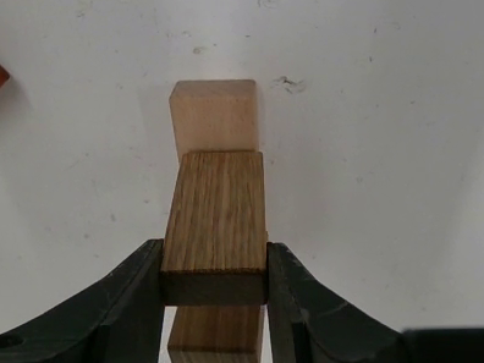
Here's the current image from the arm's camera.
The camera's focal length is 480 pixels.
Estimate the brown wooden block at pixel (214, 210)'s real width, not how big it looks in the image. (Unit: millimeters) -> 29
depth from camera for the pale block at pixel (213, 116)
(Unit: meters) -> 0.169
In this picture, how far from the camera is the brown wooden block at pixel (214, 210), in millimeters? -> 148
